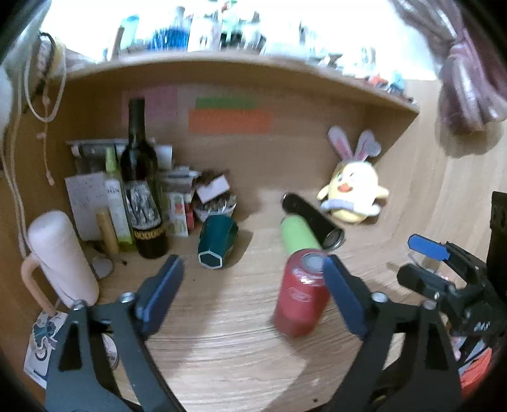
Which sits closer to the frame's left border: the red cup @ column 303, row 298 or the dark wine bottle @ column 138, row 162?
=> The dark wine bottle.
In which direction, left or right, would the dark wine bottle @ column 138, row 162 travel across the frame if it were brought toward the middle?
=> Right.
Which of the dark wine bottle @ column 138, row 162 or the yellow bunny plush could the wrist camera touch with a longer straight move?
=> The yellow bunny plush.
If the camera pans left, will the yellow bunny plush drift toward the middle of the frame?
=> No.
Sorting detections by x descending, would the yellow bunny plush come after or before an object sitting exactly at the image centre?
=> Before.
